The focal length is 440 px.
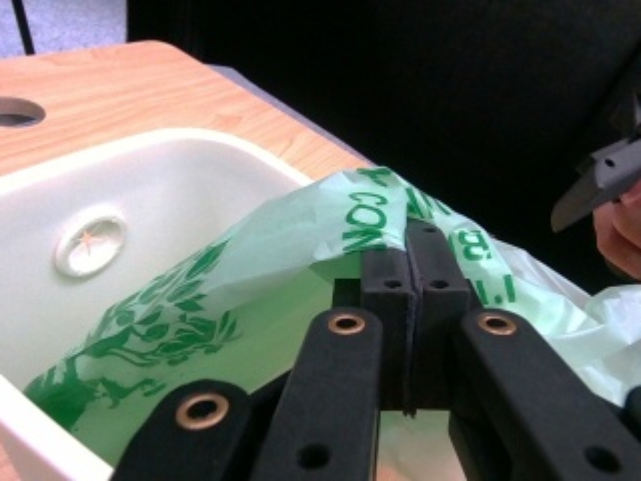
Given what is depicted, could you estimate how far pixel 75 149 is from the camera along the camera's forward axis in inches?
15.34

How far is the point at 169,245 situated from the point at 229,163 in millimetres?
49

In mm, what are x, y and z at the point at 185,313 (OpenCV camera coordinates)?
(-37, 20, 121)

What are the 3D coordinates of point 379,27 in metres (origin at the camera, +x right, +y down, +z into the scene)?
(0.167, -0.599, 1.203)

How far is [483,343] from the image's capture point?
65mm

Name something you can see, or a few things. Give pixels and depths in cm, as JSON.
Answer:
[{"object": "green bag", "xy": [235, 271], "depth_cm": 11.4}, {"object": "white bin", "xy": [21, 323], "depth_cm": 16.1}]

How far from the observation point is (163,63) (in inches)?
21.68

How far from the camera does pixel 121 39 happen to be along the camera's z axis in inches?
71.47

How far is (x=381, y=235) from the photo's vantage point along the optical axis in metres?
0.098

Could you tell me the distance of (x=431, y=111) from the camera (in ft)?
3.972

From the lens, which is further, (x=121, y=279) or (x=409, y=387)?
(x=121, y=279)

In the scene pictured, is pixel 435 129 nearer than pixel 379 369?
No

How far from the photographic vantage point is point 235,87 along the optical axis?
562mm

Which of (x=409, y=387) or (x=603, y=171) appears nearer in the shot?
(x=409, y=387)

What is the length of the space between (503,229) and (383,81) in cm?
56.4

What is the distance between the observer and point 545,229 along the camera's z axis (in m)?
1.182

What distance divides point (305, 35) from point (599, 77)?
83.3cm
